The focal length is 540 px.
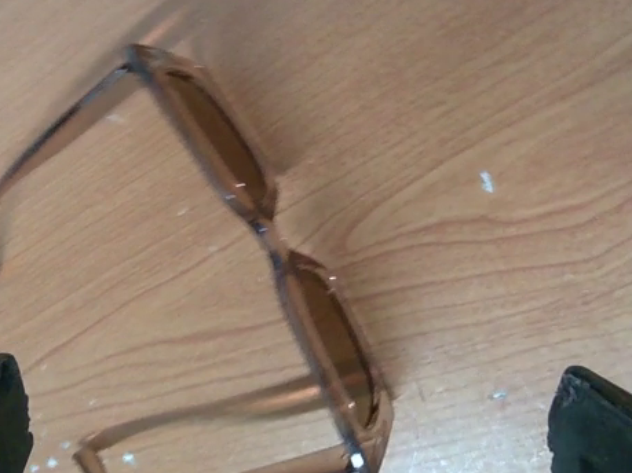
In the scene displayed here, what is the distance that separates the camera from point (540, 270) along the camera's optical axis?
169mm

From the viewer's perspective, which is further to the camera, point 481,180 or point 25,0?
point 25,0

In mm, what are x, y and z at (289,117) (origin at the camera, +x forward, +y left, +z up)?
(184, 9, 41)

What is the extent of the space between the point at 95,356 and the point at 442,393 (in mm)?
144

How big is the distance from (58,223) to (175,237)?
2.30 inches

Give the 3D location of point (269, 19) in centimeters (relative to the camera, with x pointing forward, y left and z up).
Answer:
(18.0, 1.6, 7.5)

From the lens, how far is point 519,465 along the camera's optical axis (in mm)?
182

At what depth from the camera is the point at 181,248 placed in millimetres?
207

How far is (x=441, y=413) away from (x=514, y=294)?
0.156 feet

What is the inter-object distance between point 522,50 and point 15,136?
0.202 metres

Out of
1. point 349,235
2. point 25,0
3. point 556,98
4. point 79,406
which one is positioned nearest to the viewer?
point 556,98

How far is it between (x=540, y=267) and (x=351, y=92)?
8.0 centimetres

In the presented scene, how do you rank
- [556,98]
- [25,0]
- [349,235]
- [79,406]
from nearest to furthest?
[556,98] → [349,235] → [25,0] → [79,406]

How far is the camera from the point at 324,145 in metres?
0.183

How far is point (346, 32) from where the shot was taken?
17.4cm

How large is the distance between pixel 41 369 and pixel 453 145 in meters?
0.203

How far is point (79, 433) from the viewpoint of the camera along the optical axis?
0.241 m

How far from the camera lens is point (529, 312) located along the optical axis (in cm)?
17.2

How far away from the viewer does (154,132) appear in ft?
0.661

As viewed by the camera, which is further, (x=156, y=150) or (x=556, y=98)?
(x=156, y=150)

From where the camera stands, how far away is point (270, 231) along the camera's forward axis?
6.32 inches

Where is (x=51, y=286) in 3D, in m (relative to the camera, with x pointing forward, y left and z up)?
(0.231, 0.116, -0.022)

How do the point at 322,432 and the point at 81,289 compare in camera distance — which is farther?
the point at 81,289
